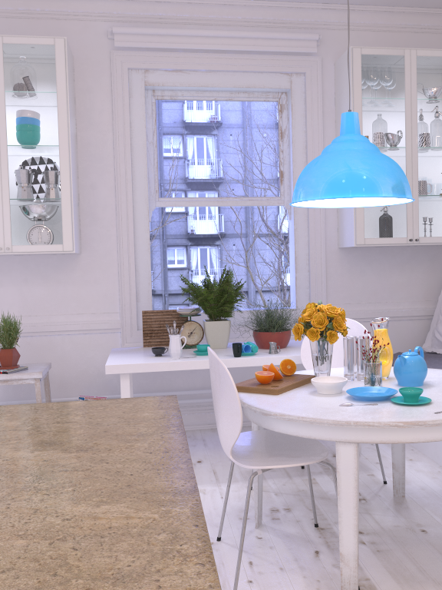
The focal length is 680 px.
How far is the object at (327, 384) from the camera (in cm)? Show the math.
Opposite edges: (311, 381), (347, 381)
True size ≈ 14.5 cm
Size in pixels = 347 − 311 = 36 px
Distance from the camera = focal length × true size / size in pixels = 680 × 14.5 / 36 = 273.9 cm
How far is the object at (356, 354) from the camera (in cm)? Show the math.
Opposite edges: (357, 336), (358, 380)
True size ≈ 19.4 cm
Size in pixels = √((358 − 357)² + (380 − 336)²) = 44 px
Distance from the camera = focal length × true size / size in pixels = 680 × 19.4 / 44 = 299.8 cm
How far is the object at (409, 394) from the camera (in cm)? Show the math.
Opposite edges: (399, 390), (423, 390)
True size ≈ 8.8 cm
Size in pixels = 423 − 399 = 24 px
Distance from the camera = focal length × true size / size in pixels = 680 × 8.8 / 24 = 249.3 cm
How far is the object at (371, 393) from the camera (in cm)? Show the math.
Opposite edges: (346, 393), (397, 393)
True size ≈ 19.4 cm
Size in pixels = 397 − 346 = 51 px
Distance from the camera = focal length × true size / size in pixels = 680 × 19.4 / 51 = 258.7 cm
